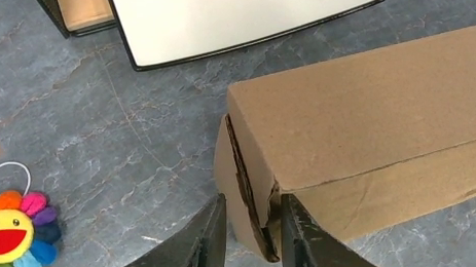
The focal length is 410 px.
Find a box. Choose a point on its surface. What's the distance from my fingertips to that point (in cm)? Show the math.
Where the fingertips would meet: at (253, 202), depth: about 14.9 cm
Box: at (386, 136), depth: about 16.2 cm
Ahead = object depth - fingertip depth = 16.2 - 14.9 = 1.3 cm
Right of the fingertips: about 5.3 cm
Down from the fingertips: about -2.5 cm
Distance = sqrt(ahead^2 + right^2 + down^2) = sqrt(1.3^2 + 5.3^2 + (-2.5)^2) = 6.0 cm
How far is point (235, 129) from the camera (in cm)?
18.4
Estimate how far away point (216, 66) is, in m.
0.347
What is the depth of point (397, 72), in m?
0.182
